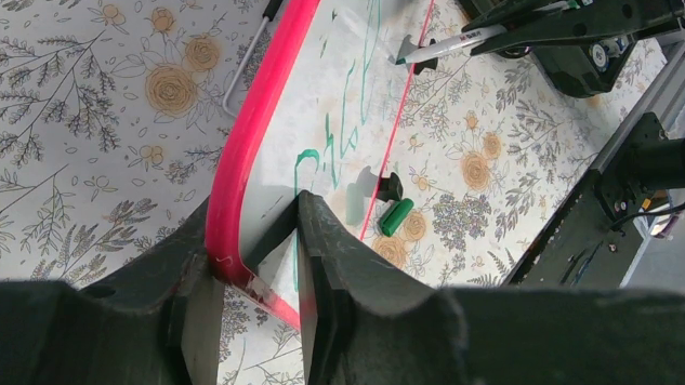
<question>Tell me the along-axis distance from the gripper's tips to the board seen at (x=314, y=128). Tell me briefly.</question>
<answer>The board: 13 millimetres.</answer>
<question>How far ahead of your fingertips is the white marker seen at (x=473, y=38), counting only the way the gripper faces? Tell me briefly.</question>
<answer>About 166 millimetres, forward only.</answer>
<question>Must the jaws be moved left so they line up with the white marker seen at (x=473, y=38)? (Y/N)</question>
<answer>N</answer>
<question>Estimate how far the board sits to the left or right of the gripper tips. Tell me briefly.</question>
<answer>Around 14 millimetres to the right.</answer>
